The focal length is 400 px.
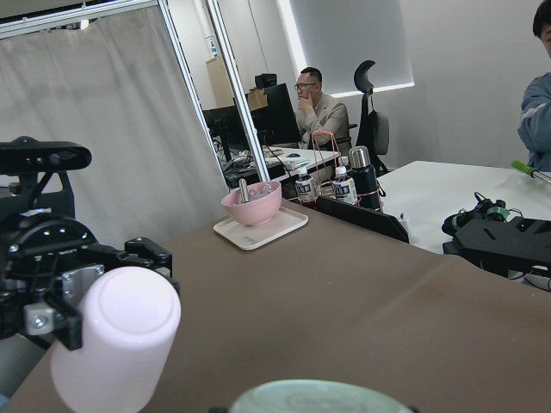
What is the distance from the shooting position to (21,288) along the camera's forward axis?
0.301 metres

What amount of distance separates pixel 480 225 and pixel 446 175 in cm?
72.2

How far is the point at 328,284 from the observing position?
0.811 m

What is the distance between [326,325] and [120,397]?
0.451 m

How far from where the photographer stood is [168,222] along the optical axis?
1935 millimetres

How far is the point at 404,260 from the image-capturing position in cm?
81.7

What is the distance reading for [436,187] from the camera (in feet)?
4.603

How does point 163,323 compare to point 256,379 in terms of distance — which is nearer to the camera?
point 163,323

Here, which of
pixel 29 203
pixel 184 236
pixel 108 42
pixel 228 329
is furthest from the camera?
pixel 108 42

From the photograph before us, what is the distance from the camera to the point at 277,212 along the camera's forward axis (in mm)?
1303

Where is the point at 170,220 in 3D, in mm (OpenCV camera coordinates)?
(-515, 75, 1939)

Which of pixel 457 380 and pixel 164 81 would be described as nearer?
pixel 457 380

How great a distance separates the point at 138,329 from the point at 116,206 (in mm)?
1660

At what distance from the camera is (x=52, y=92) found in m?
1.654

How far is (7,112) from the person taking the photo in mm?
1580

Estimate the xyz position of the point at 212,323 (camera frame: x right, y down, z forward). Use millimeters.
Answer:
(-129, 237, 801)

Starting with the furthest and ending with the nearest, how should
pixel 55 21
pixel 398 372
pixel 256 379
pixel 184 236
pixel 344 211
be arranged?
pixel 55 21
pixel 184 236
pixel 344 211
pixel 256 379
pixel 398 372

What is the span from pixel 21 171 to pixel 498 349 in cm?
59.4

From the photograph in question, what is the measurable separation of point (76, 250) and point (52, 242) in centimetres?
2.0

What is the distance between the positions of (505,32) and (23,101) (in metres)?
2.625

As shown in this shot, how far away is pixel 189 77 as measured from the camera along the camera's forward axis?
1.901 m

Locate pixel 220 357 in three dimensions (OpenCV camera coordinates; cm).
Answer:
(-9.7, 26.4, 69.0)

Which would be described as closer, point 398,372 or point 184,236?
point 398,372
